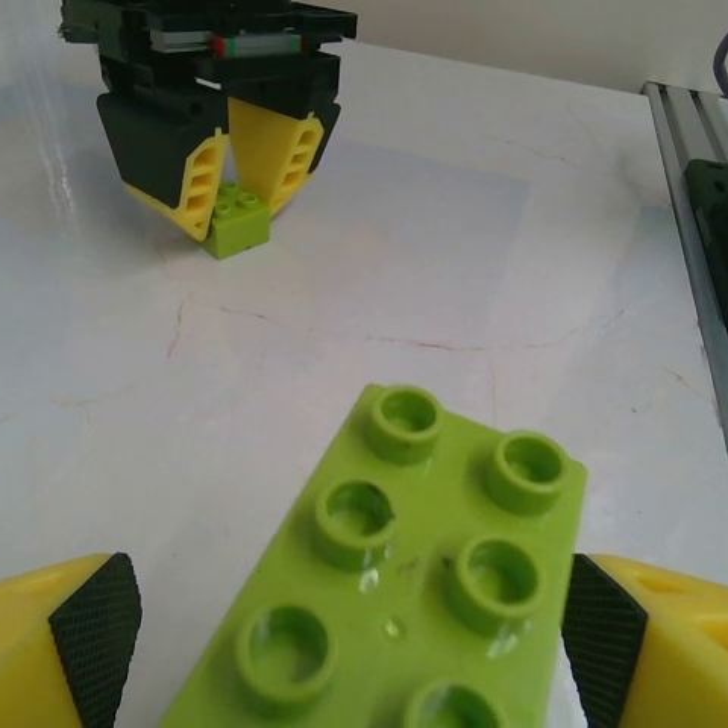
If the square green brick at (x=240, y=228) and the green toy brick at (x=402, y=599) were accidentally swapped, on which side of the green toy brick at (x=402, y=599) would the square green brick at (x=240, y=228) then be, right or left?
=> right
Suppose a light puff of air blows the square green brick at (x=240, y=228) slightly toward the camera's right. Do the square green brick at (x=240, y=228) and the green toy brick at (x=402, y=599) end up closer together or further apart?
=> closer together
